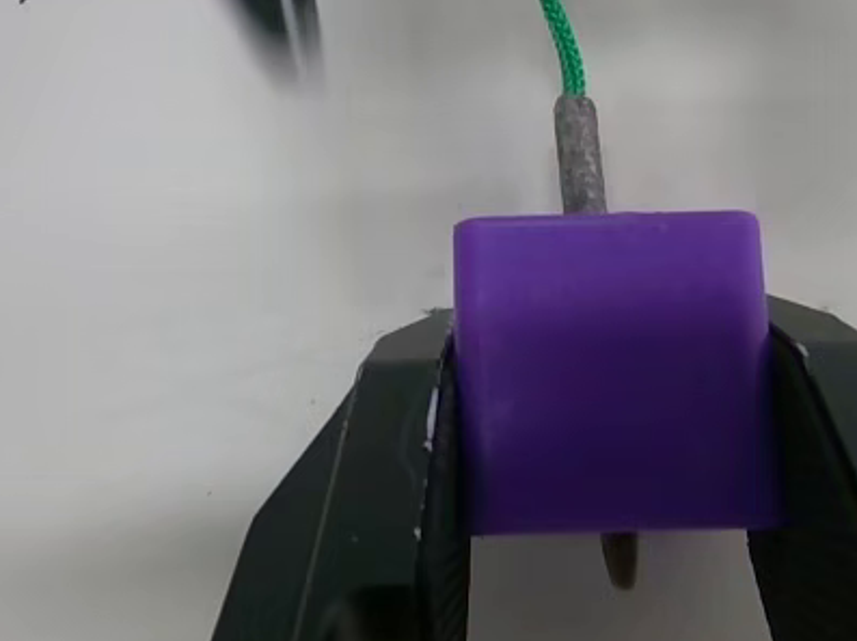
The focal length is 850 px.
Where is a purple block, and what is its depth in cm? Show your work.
Pixel: (611, 367)
Opposite edges: (610, 213), (619, 532)
Size in pixels = √((619 - 610)² + (532 - 213)²) = 319 px
Real size ≈ 2.9 cm
Depth = focal length × real size / size in pixels = 850 × 2.9 / 319 = 7.7 cm
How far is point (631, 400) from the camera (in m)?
0.075
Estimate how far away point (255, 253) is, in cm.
10.8
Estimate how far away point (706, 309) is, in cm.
7.7
